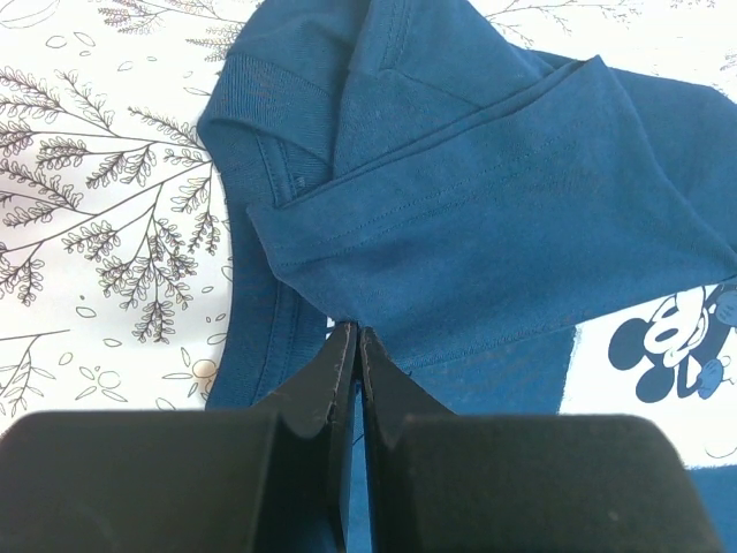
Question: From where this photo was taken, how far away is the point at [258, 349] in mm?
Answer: 188 mm

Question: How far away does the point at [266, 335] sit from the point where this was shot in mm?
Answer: 188 mm

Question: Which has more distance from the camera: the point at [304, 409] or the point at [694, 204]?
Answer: The point at [694, 204]

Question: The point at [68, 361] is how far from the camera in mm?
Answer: 174 mm

